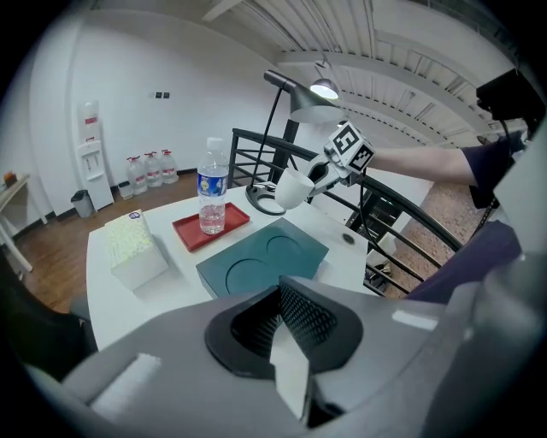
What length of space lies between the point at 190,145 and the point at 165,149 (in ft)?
1.334

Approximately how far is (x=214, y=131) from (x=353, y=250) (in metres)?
2.593

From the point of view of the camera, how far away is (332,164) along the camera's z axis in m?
0.279

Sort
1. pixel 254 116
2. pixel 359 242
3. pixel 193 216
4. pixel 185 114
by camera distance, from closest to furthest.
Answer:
pixel 193 216
pixel 359 242
pixel 185 114
pixel 254 116

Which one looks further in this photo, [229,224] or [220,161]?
[229,224]

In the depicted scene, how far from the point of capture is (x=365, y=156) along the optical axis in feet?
0.734

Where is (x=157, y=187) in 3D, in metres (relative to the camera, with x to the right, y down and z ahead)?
(-1.786, -0.427, 1.519)

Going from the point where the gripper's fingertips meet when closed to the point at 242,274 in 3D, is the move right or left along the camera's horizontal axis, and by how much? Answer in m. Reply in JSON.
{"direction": "left", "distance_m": 0.063}

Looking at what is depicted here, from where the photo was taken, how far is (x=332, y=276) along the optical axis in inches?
12.44

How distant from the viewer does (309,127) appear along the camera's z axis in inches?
144.25

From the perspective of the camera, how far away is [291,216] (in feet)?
1.640

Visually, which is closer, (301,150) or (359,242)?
(359,242)

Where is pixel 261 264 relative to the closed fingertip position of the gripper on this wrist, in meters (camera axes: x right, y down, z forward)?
(-0.036, 0.032, 0.109)

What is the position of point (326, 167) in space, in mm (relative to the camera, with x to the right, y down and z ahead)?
(122, -119, 293)

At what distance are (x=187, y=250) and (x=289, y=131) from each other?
6.656 feet

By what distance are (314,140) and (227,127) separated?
9.464 ft

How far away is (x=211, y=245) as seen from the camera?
0.296 metres

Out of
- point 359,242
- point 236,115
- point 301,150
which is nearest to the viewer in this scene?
point 359,242

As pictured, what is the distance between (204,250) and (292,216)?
33.2 cm

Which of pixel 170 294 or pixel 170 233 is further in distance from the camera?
pixel 170 233

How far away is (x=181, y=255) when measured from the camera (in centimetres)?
24.7

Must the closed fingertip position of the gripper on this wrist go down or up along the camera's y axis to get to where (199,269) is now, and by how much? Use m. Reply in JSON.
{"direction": "down", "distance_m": 0.030}

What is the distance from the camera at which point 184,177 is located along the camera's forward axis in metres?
1.936

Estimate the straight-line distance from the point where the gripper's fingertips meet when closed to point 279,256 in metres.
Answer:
0.138

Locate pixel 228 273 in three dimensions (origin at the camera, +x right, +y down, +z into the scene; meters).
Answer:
(-0.076, 0.091, 0.189)

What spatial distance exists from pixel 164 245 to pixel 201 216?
0.377 feet

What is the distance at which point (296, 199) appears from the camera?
0.947ft
